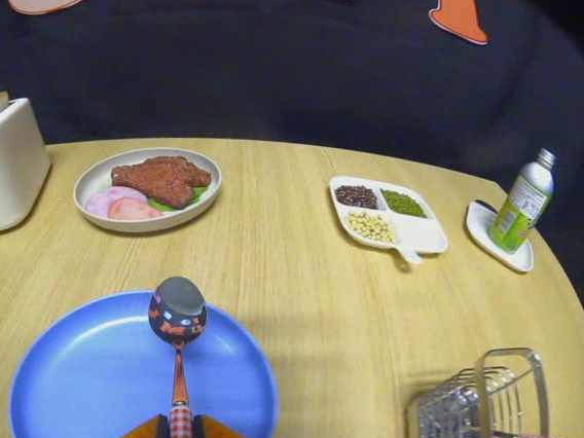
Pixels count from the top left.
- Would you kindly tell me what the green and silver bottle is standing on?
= A small white dish
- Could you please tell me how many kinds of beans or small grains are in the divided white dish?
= Three kinds
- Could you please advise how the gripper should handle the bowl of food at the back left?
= Grip it gently by the rim and keep it level so the food doesn't spill.
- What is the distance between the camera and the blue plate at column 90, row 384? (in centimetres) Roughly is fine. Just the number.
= 19
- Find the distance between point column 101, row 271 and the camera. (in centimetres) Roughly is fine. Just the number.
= 30
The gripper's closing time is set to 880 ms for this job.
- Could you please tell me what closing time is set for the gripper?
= The gripper's closing time is set to 880 ms.
